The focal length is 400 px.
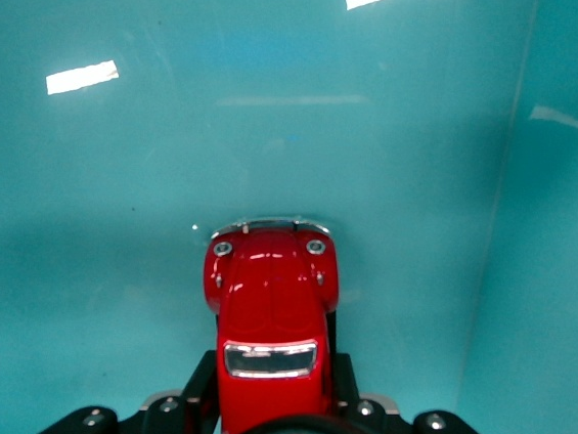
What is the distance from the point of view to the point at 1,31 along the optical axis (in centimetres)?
14.1

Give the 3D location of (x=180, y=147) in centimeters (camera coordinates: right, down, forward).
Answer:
(-4.0, -2.5, 14.7)

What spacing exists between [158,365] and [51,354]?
0.049 m

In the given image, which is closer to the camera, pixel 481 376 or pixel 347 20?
pixel 347 20

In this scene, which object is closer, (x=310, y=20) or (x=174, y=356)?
(x=310, y=20)

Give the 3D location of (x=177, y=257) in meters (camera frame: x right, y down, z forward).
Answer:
(-0.046, 0.017, 0.164)

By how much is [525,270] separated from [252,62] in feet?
0.436

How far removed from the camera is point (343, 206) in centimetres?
16.1

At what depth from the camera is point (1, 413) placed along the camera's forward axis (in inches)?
7.61

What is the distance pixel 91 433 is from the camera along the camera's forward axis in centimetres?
10.3

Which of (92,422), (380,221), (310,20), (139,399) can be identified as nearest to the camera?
(92,422)

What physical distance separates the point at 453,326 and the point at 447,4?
0.137m

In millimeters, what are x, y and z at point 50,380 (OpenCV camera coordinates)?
(-113, 78, 189)

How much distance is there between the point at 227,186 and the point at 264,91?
0.125ft

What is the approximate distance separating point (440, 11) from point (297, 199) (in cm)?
8.5

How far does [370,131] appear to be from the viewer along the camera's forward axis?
15.1cm

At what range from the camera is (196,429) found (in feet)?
0.410

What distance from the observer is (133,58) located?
0.469 feet

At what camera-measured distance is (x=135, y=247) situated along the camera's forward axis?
0.527 feet

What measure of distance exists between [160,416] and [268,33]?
12.8 cm

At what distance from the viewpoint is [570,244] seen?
0.134m

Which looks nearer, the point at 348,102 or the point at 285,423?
the point at 285,423

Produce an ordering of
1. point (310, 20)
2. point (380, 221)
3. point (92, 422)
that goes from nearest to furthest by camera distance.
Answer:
point (92, 422) → point (310, 20) → point (380, 221)
